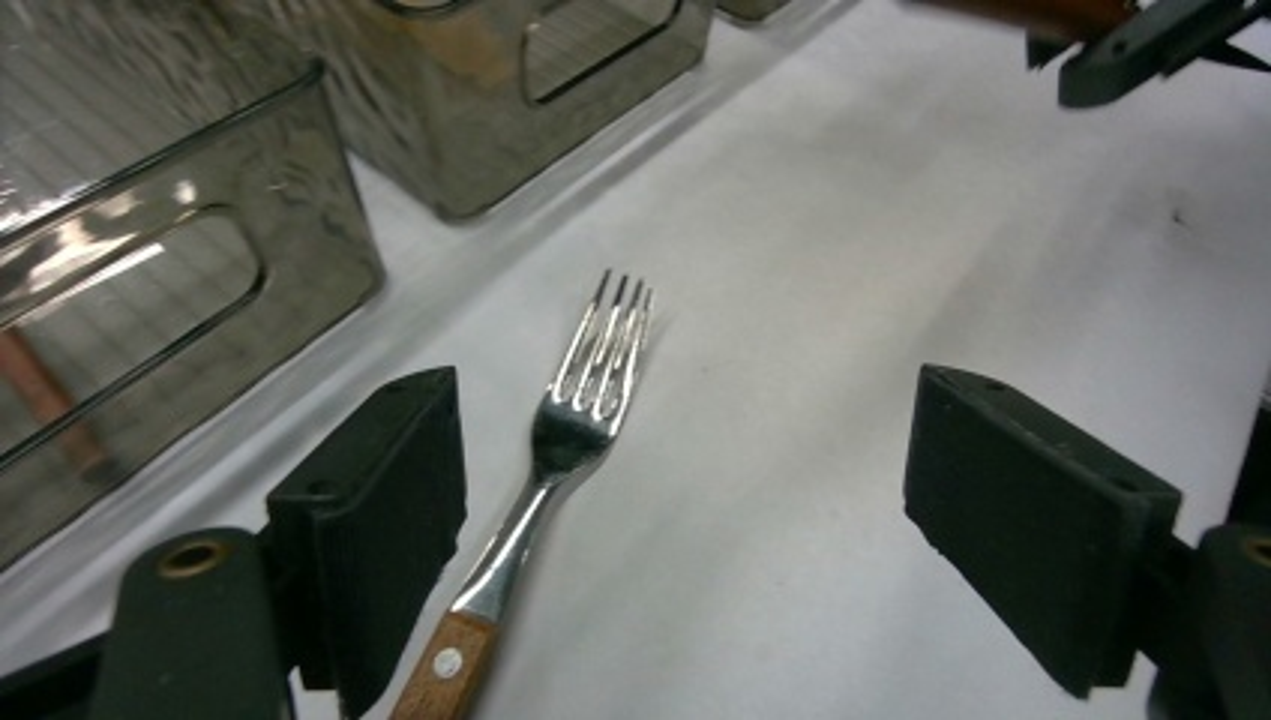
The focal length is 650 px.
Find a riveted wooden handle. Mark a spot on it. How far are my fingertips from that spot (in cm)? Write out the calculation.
Where the fingertips would meet: at (690, 404), depth ≈ 11.4 cm
Riveted wooden handle: at (442, 682), depth ≈ 14.2 cm
Ahead = object depth - fingertip depth = 14.2 - 11.4 = 2.8 cm
Right of the fingertips ≈ -5.2 cm
Down from the fingertips ≈ 6.3 cm
Total distance = sqrt(ahead^2 + right^2 + down^2) = sqrt(2.8^2 + (-5.2)^2 + 6.3^2) = 8.6 cm
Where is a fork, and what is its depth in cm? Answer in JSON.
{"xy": [586, 403], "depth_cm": 19.2}
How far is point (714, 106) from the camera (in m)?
0.27
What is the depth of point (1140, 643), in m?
0.07
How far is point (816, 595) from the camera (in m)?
0.17
